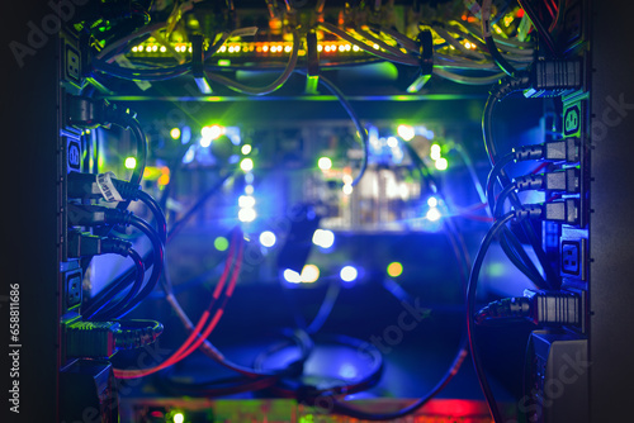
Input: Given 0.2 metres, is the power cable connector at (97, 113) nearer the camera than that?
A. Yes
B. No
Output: B
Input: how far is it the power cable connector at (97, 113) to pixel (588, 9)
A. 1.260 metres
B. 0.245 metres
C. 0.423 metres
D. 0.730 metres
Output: C
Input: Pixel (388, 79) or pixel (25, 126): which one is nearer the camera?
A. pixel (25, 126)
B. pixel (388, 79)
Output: A
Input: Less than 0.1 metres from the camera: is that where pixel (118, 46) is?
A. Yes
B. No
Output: B
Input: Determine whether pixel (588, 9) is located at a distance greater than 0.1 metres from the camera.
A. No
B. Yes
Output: B
